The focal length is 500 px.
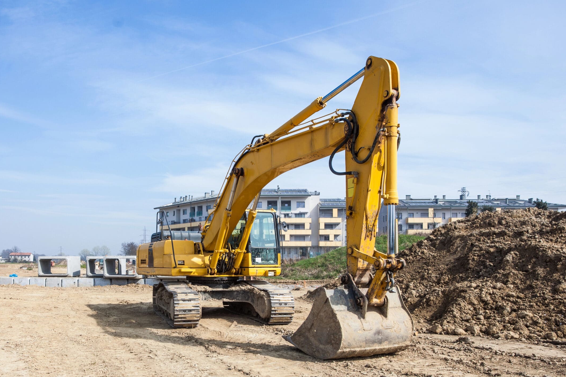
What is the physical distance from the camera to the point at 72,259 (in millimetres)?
24368

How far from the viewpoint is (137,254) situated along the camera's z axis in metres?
13.6

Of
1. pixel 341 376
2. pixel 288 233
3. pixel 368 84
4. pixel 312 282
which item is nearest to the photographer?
pixel 341 376

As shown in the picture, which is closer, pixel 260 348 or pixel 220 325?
pixel 260 348

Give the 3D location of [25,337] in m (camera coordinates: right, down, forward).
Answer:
(-4.72, 2.75, 9.27)

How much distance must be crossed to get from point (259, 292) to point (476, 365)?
5.16m

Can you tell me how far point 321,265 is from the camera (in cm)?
2855

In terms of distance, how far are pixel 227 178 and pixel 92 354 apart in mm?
4478

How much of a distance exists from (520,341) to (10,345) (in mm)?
8680

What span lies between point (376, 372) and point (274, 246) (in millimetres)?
5681

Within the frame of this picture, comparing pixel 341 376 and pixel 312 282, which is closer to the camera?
pixel 341 376

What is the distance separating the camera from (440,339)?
8.70 meters

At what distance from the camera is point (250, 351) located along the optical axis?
7.85 m

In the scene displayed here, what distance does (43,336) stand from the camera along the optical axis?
9510 mm

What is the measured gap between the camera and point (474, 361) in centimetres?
678

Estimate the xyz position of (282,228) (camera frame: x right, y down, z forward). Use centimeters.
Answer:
(-1, 96, 1191)

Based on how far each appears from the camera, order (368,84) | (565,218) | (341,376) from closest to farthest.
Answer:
(341,376), (368,84), (565,218)

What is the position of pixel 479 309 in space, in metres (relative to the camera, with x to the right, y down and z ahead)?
(4.02, 2.47, 9.96)

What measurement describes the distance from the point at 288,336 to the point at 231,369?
4.86ft

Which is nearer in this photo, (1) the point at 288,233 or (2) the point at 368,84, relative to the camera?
(2) the point at 368,84

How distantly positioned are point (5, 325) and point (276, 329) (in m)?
5.84

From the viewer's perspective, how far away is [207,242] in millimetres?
11298

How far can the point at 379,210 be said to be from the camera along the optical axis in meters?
7.01
